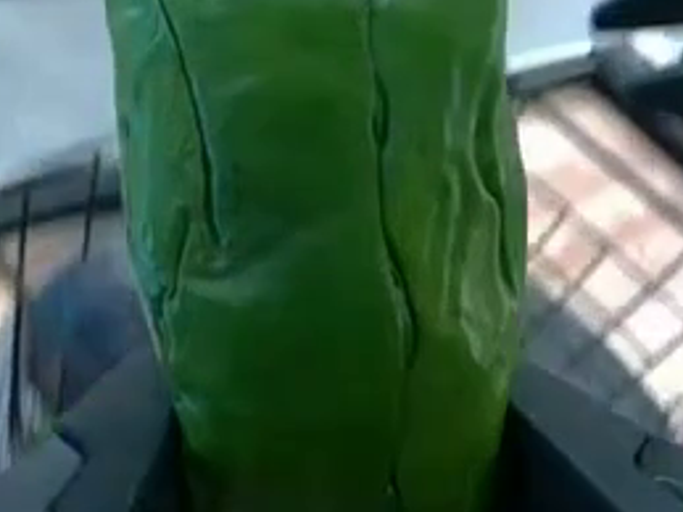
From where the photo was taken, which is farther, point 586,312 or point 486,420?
point 586,312

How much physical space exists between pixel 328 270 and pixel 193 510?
0.089ft

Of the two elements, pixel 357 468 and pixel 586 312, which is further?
pixel 586 312

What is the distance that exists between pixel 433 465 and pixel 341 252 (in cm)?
2.1

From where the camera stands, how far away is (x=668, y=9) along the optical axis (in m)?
0.327

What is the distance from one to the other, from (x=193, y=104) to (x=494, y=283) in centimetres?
3.1

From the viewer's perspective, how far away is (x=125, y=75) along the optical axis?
0.073 meters

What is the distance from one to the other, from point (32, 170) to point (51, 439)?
0.379 metres

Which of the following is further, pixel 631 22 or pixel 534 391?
pixel 631 22

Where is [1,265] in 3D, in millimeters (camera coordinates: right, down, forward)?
(-158, 4, 383)

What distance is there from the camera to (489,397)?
0.079 metres

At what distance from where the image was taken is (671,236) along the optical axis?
2.054ft

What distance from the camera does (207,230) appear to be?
0.235 ft

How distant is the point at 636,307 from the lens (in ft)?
1.739

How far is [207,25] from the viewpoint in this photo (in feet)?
0.222

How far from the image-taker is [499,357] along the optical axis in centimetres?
7.9

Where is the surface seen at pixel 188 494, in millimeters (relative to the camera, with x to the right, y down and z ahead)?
(-15, 22, 81)

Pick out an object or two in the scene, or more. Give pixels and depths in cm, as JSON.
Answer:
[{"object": "green cucumber", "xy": [307, 157], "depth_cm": 6.9}]
